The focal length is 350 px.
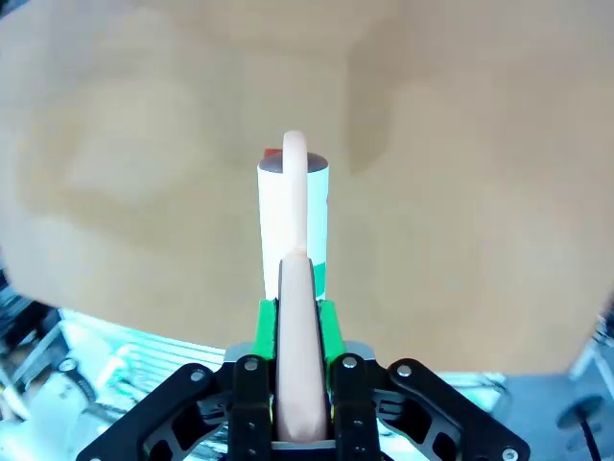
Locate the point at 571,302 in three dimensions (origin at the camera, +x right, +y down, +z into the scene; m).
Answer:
(0.377, 0.093, 0.389)

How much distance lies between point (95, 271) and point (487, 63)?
2.163 feet

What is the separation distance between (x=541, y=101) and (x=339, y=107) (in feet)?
0.75

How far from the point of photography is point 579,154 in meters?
0.31

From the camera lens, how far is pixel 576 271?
37.0 cm

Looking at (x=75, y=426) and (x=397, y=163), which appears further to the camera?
(x=75, y=426)

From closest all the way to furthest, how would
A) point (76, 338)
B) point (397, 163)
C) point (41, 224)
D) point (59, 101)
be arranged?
point (397, 163) → point (59, 101) → point (41, 224) → point (76, 338)

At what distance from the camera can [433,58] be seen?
0.31 m

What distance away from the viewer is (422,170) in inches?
14.34

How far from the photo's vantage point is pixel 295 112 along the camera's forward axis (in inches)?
14.43

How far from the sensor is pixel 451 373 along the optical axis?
0.48m

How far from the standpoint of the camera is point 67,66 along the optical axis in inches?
15.46

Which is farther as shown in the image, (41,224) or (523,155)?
(41,224)

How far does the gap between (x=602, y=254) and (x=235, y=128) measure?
0.51 metres

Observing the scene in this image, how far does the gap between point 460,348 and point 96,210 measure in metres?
0.59

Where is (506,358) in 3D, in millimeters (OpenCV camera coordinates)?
(302, 185, 447)

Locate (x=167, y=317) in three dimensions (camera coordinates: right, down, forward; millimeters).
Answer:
(-233, 134, 536)

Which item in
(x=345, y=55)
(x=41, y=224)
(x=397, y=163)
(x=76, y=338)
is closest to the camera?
(x=345, y=55)

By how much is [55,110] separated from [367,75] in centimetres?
47.9

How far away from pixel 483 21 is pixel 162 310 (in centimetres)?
60.1

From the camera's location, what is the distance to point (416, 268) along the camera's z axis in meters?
0.42

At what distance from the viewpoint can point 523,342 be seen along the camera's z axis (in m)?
0.43

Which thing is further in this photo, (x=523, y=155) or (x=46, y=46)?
(x=46, y=46)
